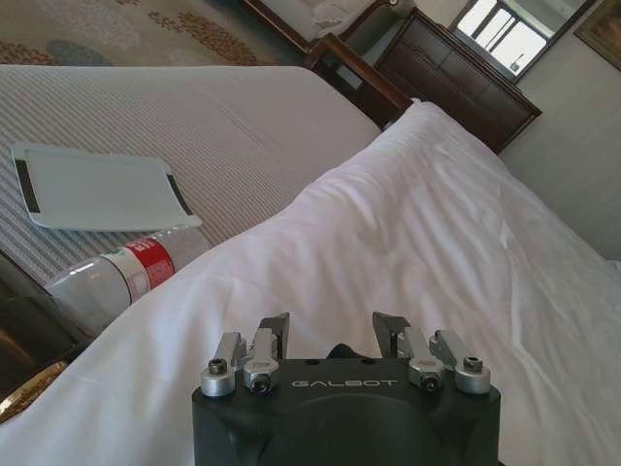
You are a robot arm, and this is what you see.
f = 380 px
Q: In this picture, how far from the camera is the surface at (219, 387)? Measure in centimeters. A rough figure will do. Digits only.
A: 12
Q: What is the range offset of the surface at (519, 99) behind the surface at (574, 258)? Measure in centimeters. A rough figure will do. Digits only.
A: 165
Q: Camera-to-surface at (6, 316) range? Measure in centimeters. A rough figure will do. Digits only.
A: 21
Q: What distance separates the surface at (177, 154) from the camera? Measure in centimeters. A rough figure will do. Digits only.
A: 63
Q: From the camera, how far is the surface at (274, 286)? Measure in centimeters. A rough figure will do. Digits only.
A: 30
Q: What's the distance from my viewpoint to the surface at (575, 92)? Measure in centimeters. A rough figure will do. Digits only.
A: 291
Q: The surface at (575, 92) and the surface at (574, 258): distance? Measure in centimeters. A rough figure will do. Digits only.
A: 259
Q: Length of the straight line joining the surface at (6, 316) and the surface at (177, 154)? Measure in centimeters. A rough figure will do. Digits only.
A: 46
